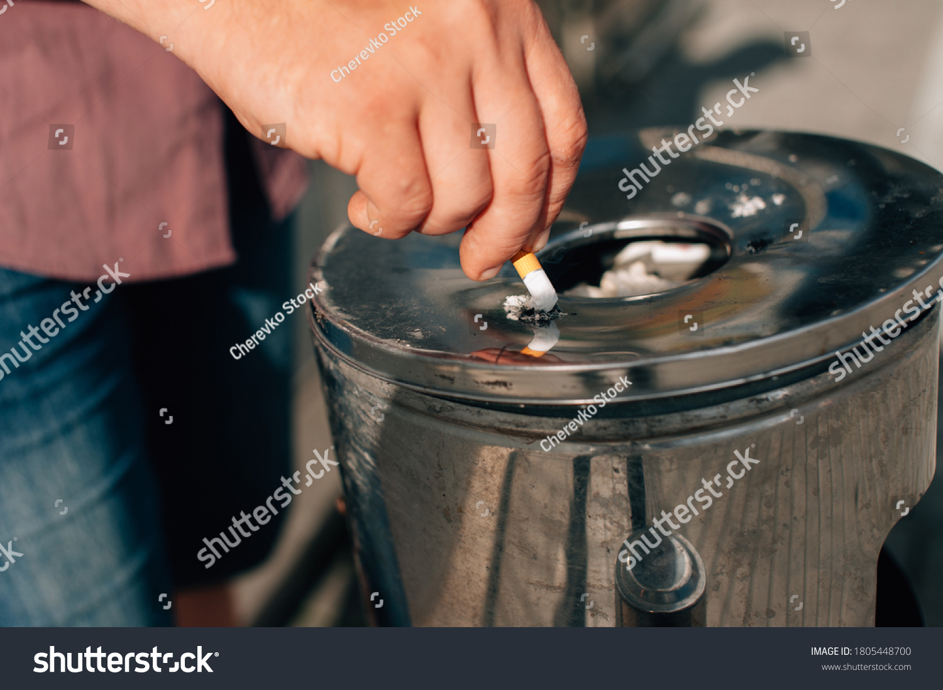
<question>width of the metal handle on trash can? A rough figure will do. Say it as you would aloud.</question>
<answer>three centimetres</answer>
<question>What depth would a depth sensor at the camera report for the metal handle on trash can? A rough figure will do. Say it as you would aloud.</question>
<answer>twenty-seven centimetres</answer>
<question>how far away is the metal handle on trash can at column 659, row 582 from the cigarette butt at column 535, row 280
A rough figure will do. Say it as you would aloud.</question>
<answer>ten centimetres</answer>
<question>What's the camera depth reading for the cigarette butt at column 535, row 280? A rough figure will do. Say it as you would aloud.</question>
<answer>twenty-eight centimetres</answer>
